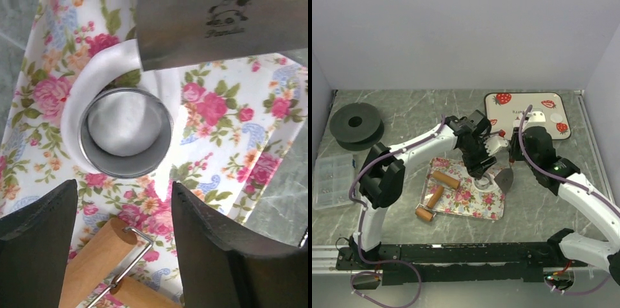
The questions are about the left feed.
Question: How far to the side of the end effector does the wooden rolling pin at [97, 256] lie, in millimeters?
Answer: left by 24 mm

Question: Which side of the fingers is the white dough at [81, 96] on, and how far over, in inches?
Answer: left by 1.2 in

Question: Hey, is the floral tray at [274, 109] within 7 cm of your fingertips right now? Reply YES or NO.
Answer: NO

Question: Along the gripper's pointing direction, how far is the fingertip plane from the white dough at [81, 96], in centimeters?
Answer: about 6.7 cm

